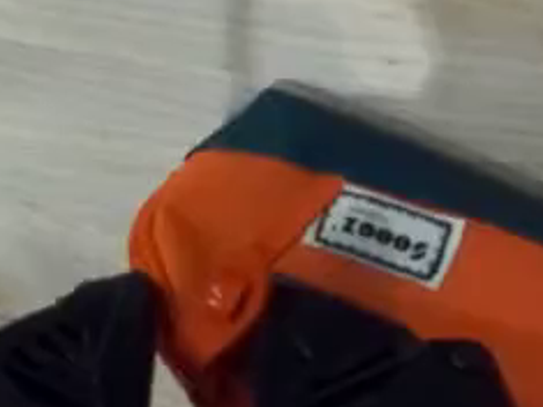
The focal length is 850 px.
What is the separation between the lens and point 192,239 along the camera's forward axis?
0.705 feet

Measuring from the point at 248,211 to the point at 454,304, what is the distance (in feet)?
0.188

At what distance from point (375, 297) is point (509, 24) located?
0.085 metres

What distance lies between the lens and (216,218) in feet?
0.733

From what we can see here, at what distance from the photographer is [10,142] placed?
0.966 ft

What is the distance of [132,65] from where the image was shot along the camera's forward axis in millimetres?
271

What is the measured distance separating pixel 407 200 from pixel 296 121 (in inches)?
1.53

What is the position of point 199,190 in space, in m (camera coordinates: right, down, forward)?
(-0.020, -0.003, 0.230)

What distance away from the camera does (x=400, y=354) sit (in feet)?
0.462

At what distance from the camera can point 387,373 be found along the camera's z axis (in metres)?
0.137

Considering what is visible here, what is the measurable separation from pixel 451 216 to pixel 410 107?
0.040 meters

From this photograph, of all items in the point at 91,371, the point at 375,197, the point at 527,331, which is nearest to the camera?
the point at 91,371

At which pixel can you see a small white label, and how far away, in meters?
(387, 243), 0.222 meters

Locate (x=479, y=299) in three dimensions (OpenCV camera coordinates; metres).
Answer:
(0.051, 0.024, 0.215)

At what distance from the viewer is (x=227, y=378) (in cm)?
18.1

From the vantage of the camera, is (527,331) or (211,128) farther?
(211,128)

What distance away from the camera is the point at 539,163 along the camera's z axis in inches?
9.77

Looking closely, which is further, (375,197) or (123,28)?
(123,28)
